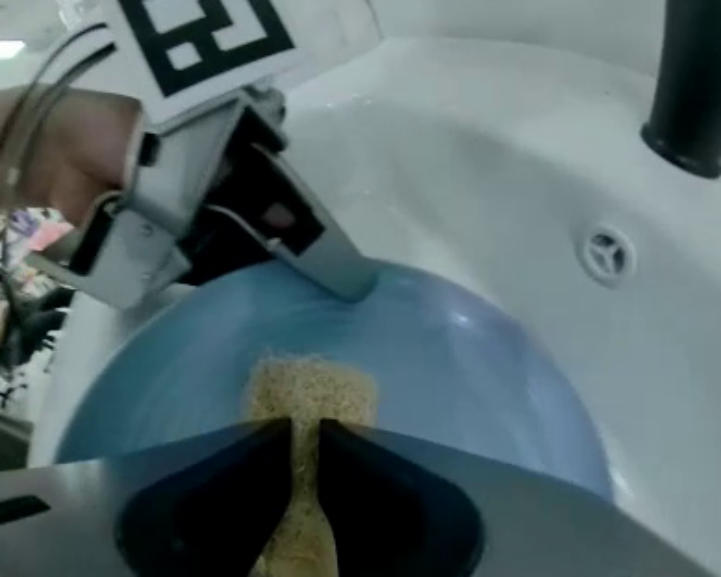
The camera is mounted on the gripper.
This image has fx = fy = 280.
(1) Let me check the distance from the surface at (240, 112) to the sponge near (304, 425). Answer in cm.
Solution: About 12.6 cm.
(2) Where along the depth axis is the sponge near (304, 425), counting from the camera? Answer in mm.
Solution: About 114 mm.
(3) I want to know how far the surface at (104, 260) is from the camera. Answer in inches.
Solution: About 3.5 in.
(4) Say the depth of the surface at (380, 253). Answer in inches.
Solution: About 9.9 in.
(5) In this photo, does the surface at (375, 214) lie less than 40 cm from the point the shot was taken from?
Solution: Yes.
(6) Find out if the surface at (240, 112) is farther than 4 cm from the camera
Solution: Yes.
